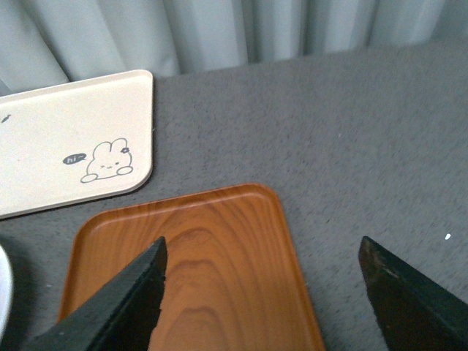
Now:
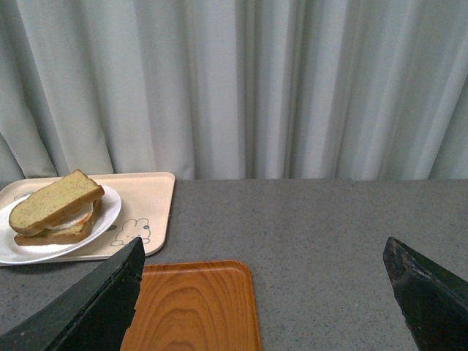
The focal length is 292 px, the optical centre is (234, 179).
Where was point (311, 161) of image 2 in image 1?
[339, 25]
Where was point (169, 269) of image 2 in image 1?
[164, 206]
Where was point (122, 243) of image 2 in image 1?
[96, 176]
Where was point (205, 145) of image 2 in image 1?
[186, 19]
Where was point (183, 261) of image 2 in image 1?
[182, 191]
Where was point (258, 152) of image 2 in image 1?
[262, 21]
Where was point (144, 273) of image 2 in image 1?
[133, 218]
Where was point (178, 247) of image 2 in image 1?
[173, 172]
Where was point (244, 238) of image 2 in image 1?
[260, 147]
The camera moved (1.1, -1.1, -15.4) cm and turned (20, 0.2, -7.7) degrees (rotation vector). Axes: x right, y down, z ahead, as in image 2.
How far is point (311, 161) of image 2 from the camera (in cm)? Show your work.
Same point in image 1: (339, 25)
Lens distortion: small
Corrected for the turn = (339, 25) rotated by (-20, -0.2, 7.7) degrees = (339, 152)
Disparity in x = 339 - 311 = 28 px
Pixels from centre = 339 - 234 = 105 px
Depth = (focal length * move right - pixels from centre * move ahead) / disparity = (292 * 1.1 - 105 * (-15.4)) / 28 = (321.2 - (-1617)) / 28 = 1938.2 / 28 = 69.2 cm
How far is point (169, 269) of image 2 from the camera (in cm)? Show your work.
Same point in image 1: (164, 206)
Lens distortion: small
Corrected for the turn = (164, 206) rotated by (-20, -0.2, 7.7) degrees = (146, 305)
Disparity in y = 305 - 269 = 36 px
Pixels from centre = 305 - 179 = 126 px
Depth = (focal length * move down - pixels from centre * move ahead) / disparity = (292 * (-1.1) - 126 * (-15.4)) / 36 = (-321.2 - (-1940.4)) / 36 = 1619.2 / 36 = 45.0 cm
